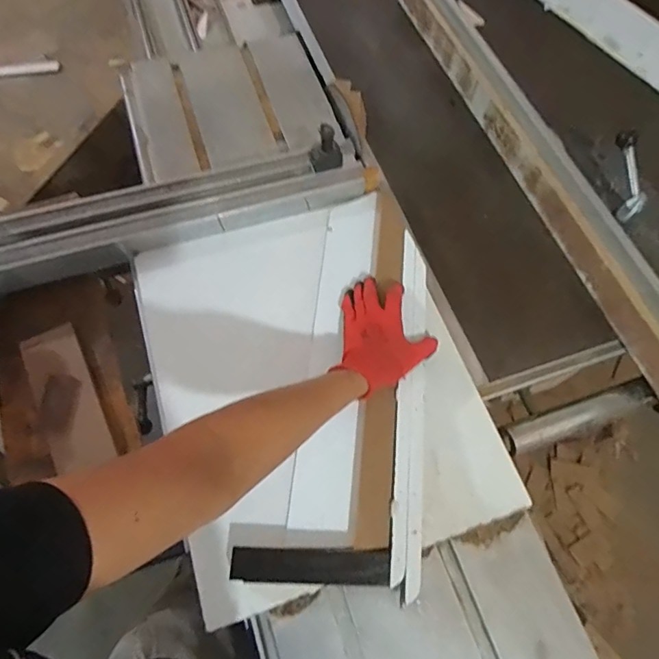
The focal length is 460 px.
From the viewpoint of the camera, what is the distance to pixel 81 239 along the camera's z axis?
70.4 cm

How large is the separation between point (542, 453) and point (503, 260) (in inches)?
38.13

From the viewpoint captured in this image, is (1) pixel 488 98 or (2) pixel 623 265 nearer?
(2) pixel 623 265

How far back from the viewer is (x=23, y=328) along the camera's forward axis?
2.479 feet

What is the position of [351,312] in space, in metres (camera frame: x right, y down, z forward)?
(0.032, -0.025, 0.672)

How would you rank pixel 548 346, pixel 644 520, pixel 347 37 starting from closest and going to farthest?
1. pixel 548 346
2. pixel 347 37
3. pixel 644 520

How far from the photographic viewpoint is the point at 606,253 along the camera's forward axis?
2.399 feet

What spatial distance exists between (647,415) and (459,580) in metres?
1.212

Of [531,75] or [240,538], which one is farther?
[531,75]

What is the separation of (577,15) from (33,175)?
2.218 meters

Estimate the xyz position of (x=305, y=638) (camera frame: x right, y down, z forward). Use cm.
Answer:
(-2.8, 36.9, 54.8)

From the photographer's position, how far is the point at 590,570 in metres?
1.332

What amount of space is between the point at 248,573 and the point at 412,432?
0.859 ft

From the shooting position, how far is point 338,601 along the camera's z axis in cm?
56.1

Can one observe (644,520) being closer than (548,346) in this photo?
No

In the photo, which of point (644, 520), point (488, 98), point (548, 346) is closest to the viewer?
point (548, 346)

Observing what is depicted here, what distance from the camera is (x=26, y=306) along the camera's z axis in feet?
2.505

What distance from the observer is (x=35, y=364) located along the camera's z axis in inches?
27.38

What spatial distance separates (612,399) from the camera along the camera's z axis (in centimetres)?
72.1

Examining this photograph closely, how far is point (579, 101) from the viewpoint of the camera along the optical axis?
3.412ft

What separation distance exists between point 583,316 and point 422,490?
1.325 feet

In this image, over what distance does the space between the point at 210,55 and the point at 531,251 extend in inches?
30.89

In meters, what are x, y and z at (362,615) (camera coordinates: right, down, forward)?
(0.040, 0.348, 0.559)
